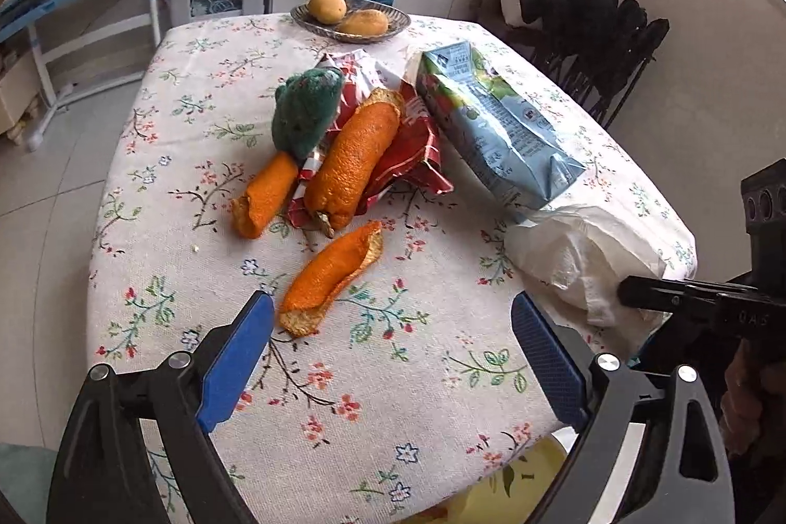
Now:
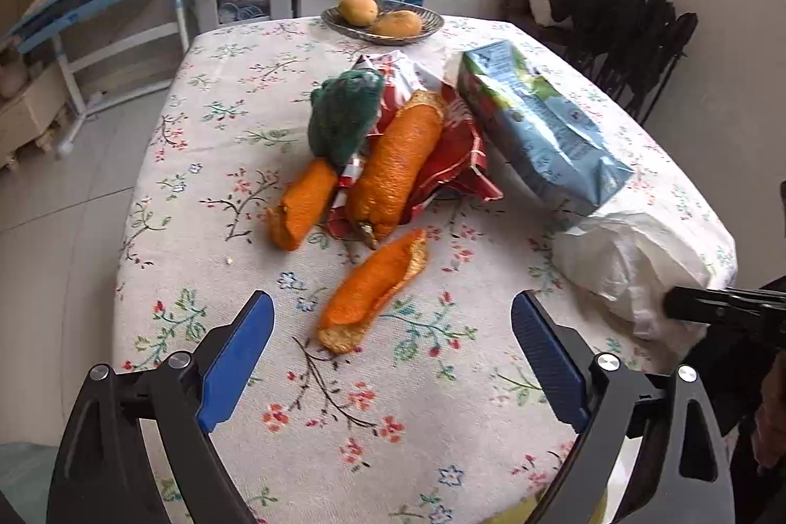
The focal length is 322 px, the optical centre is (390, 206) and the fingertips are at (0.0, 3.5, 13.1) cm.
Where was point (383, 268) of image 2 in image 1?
[340, 256]
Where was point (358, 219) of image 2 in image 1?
[317, 210]
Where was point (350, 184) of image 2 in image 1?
[310, 177]
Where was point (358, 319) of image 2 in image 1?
[317, 304]
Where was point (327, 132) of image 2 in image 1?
[289, 128]
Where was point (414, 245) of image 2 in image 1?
[371, 236]
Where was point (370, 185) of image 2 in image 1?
[328, 178]
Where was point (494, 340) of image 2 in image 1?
[446, 324]
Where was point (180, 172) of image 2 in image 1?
[150, 164]
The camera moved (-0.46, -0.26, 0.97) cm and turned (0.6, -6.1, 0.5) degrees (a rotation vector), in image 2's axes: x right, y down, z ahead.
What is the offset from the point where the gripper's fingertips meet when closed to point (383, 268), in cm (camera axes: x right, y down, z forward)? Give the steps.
In image 1: (340, 256)
Lens distortion: too large to triangulate
Depth ~ 13.2 cm
Right of the camera = (x - centre x) * depth / focal length = (383 - 390) * 13.2 / 322 = -0.3 cm
Down from the camera = (y - centre y) * depth / focal length = (268 - 206) * 13.2 / 322 = 2.5 cm
Offset = (right, down, depth) - fingertips = (-0.3, 2.5, 13.2) - (0.0, 3.5, 13.1) = (-0.3, -1.0, 0.1) cm
Would closing now pinch that exact spot? yes
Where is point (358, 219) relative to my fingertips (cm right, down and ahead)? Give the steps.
In image 1: (317, 210)
Lens distortion: small
With the camera's turn undone = (317, 210) rotated by (-0.6, 6.1, -0.5) degrees = (352, 214)
Parallax in x = 352 - 358 = -6 px, too small to triangulate
Depth ~ 15.3 cm
Right of the camera = (x - centre x) * depth / focal length = (358 - 390) * 15.3 / 322 = -1.5 cm
Down from the camera = (y - centre y) * depth / focal length = (219 - 206) * 15.3 / 322 = 0.6 cm
Offset = (right, down, depth) - fingertips = (-1.5, 0.6, 15.3) - (0.0, 3.5, 13.1) = (-1.5, -2.9, 2.2) cm
Would closing now pinch that exact spot? no
